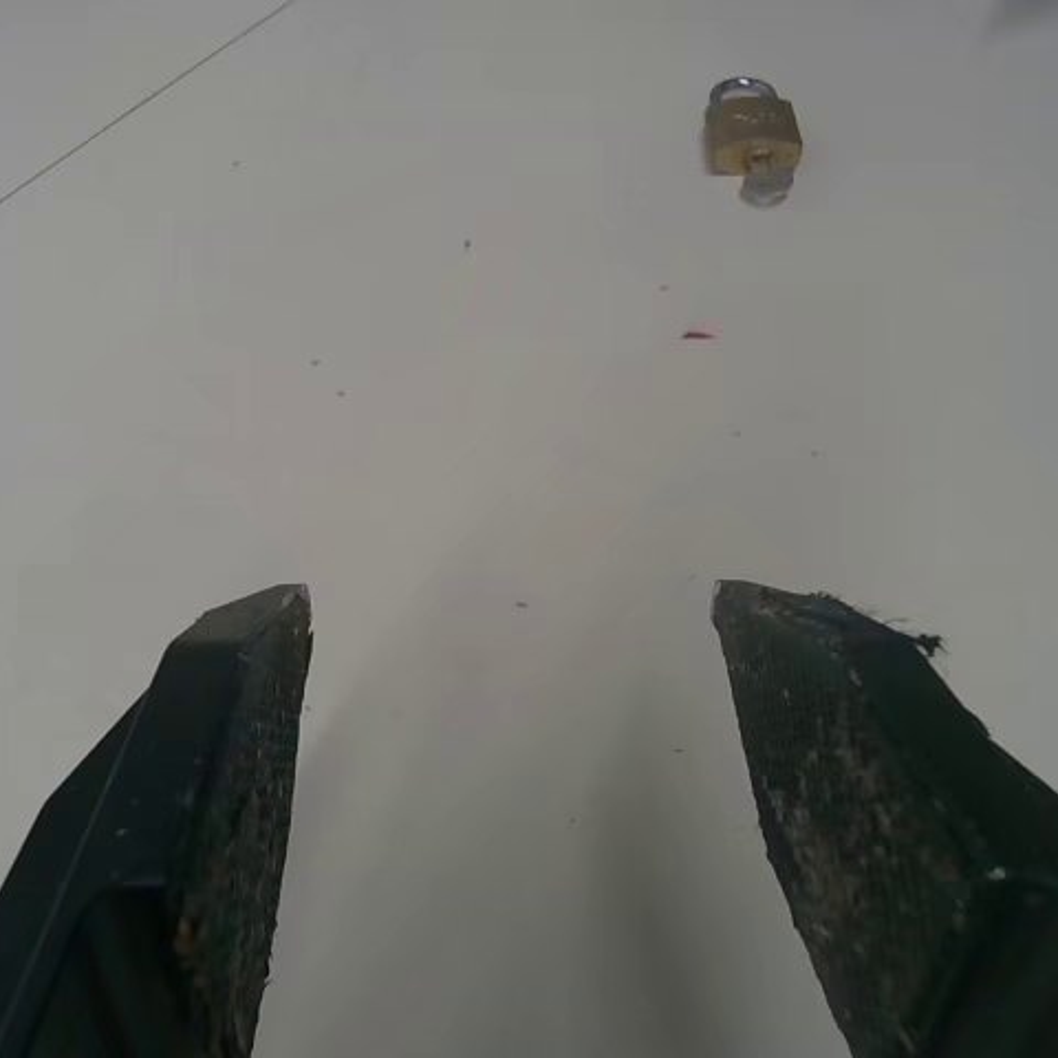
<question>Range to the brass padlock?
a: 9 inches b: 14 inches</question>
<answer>a: 9 inches</answer>
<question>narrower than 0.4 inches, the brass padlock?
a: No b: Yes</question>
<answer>a: No</answer>
